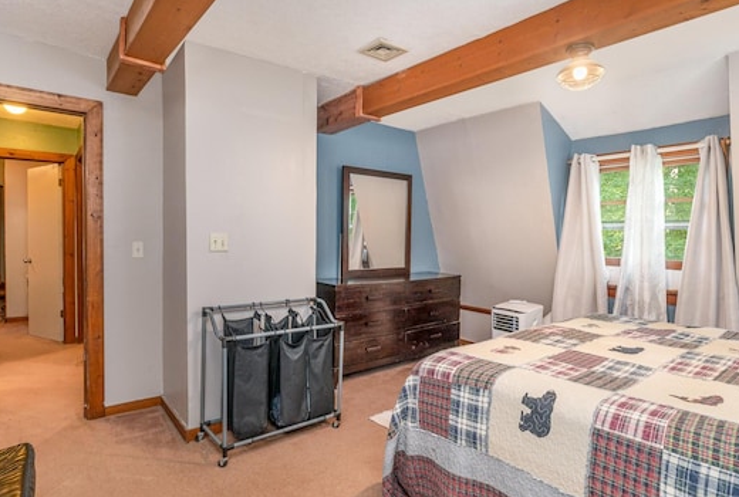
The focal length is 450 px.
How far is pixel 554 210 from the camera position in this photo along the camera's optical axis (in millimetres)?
3873

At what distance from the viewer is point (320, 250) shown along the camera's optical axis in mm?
4059

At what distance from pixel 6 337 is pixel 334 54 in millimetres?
5125

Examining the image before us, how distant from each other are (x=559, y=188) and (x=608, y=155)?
459 millimetres

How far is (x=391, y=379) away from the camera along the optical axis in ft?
12.4

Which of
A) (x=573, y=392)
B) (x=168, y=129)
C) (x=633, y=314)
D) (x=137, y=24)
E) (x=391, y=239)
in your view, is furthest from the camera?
(x=391, y=239)

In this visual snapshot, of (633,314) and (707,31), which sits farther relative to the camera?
(633,314)

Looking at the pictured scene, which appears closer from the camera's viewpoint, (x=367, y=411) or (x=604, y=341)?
(x=604, y=341)

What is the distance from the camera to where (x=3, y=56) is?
106 inches

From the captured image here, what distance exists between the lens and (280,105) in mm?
3007

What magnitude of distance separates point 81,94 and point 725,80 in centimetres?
412

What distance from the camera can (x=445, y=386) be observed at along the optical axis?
1737 millimetres

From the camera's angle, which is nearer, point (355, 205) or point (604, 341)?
point (604, 341)

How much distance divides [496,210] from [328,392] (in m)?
2.41

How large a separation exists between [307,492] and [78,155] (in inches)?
177

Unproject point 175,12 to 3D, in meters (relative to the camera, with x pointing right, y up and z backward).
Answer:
(-0.81, 0.99, -1.93)

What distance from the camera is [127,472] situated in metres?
2.34

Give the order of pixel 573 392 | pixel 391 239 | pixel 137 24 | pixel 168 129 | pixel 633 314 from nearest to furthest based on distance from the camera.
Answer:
pixel 573 392, pixel 137 24, pixel 168 129, pixel 633 314, pixel 391 239

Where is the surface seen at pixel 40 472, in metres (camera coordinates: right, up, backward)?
(-1.70, -1.16, -2.33)

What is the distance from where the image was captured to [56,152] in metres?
4.83

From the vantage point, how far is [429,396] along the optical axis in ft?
5.84

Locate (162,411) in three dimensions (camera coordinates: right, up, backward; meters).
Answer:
(-1.44, -1.14, -3.13)

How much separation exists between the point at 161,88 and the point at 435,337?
3.12 metres
